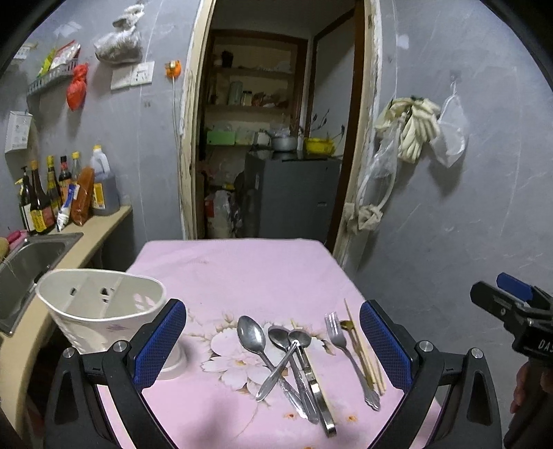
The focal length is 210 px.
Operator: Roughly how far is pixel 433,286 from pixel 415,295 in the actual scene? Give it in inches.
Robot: 4.0 inches
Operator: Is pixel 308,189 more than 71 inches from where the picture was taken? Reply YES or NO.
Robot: NO
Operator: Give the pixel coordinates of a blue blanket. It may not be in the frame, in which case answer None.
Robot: None
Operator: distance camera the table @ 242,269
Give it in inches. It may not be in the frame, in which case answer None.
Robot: 16.7 inches
